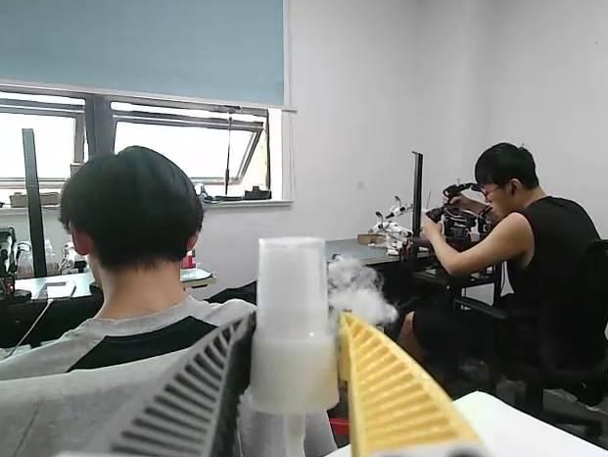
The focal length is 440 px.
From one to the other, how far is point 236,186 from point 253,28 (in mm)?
798

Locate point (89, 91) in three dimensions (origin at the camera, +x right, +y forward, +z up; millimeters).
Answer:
(-902, 1876, 574)

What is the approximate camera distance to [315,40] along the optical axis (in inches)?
97.25

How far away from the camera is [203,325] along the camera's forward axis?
23.97 inches

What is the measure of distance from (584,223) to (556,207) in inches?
4.18

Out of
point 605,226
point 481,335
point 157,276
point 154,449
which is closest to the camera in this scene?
point 154,449

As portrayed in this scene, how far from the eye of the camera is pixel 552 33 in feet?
7.854

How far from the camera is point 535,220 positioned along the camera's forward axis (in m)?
1.542

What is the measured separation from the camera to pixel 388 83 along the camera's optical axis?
9.068 ft

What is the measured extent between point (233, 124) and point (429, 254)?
1.229 m

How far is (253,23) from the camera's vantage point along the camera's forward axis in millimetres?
2230

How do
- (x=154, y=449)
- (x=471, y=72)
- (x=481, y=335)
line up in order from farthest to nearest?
(x=471, y=72) → (x=481, y=335) → (x=154, y=449)

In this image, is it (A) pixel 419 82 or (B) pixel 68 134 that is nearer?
(B) pixel 68 134

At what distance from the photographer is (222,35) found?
2.154m

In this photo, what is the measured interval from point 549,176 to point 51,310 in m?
2.498

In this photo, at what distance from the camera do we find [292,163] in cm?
244.8

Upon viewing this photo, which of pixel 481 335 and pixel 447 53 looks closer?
pixel 481 335

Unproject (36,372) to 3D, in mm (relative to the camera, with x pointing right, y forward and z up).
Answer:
(-300, 498, -161)

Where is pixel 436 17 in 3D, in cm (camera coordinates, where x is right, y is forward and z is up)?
(85.4, 287.6, 136.3)

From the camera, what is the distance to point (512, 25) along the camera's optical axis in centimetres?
257.6

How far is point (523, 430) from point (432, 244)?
55.34 inches

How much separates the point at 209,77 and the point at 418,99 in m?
1.438
